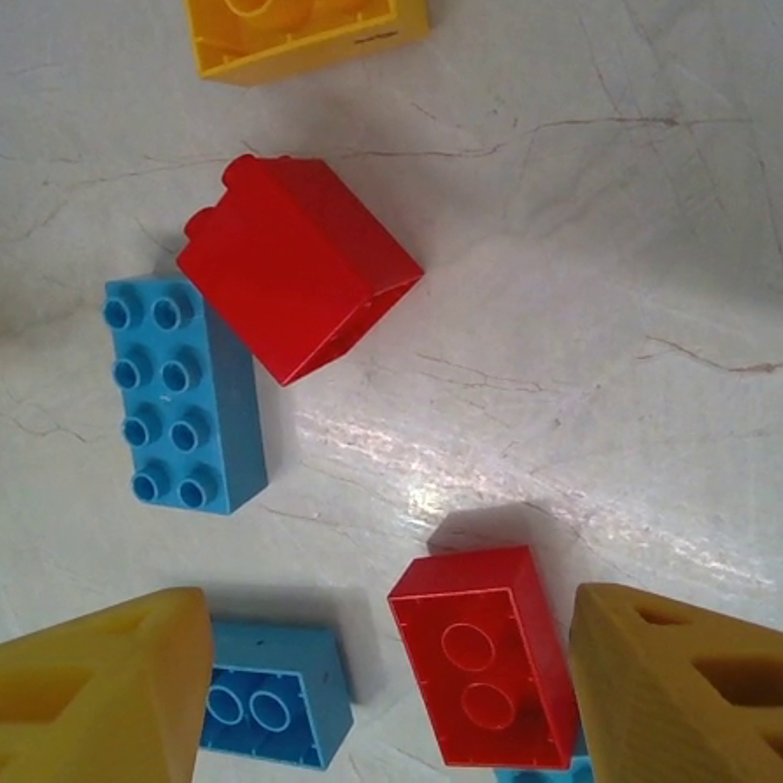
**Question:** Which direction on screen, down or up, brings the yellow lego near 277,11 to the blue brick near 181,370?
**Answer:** Down

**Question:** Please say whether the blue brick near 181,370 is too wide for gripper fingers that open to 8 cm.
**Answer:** No

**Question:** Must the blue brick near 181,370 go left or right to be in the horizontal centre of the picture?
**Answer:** Right

